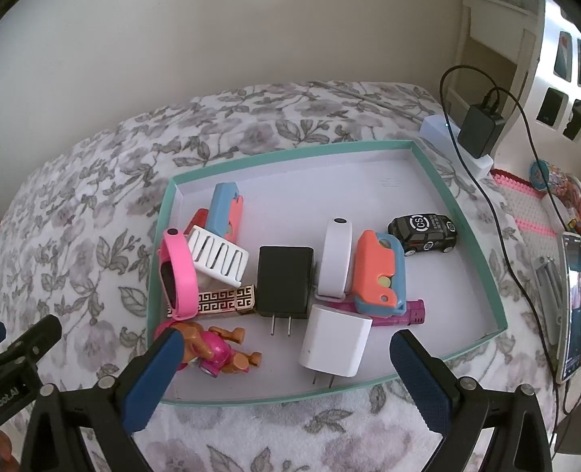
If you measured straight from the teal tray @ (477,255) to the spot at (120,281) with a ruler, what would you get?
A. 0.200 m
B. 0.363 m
B. 0.363 m

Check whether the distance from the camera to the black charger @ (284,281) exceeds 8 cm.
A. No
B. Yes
B. Yes

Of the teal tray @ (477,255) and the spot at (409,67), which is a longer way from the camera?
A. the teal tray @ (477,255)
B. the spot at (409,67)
B. the spot at (409,67)

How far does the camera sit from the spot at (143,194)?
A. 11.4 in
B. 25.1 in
A. 11.4 in

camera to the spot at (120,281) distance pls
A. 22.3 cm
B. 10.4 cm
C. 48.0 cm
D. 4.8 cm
A. 22.3 cm

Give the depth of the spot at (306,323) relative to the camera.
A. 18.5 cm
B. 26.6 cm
A. 18.5 cm

